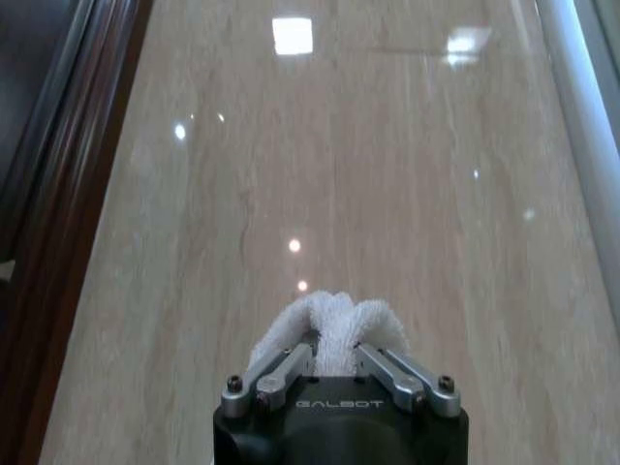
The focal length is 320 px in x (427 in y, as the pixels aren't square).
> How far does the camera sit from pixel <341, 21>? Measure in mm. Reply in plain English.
Pixel <341, 21> is at a depth of 407 millimeters.
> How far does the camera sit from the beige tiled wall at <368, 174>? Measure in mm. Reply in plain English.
The beige tiled wall at <368, 174> is at a depth of 334 millimeters.
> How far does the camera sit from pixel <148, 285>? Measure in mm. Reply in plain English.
Pixel <148, 285> is at a depth of 297 millimeters.
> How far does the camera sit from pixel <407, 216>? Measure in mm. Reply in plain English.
Pixel <407, 216> is at a depth of 318 millimeters.
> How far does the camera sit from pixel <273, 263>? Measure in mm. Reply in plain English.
Pixel <273, 263> is at a depth of 303 millimeters.
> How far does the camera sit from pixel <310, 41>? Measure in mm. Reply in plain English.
Pixel <310, 41> is at a depth of 397 millimeters.
